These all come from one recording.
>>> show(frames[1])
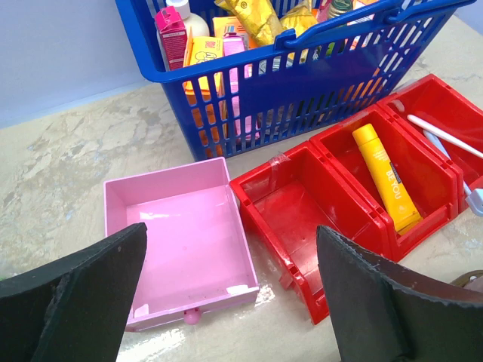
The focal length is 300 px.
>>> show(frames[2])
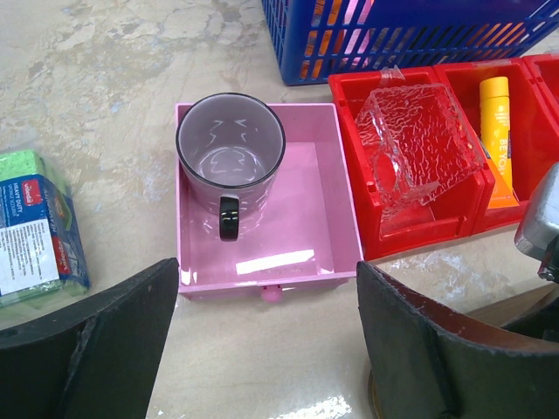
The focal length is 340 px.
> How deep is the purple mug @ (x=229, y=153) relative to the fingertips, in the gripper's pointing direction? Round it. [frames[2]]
Approx. 0.20 meters.
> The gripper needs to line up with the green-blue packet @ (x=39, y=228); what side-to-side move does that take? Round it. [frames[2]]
That's 0.18 meters left.
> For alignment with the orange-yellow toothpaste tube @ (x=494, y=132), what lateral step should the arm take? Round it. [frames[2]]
Roughly 0.25 meters right.
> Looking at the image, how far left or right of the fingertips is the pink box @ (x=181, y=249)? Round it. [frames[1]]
Close to 0.08 meters left.
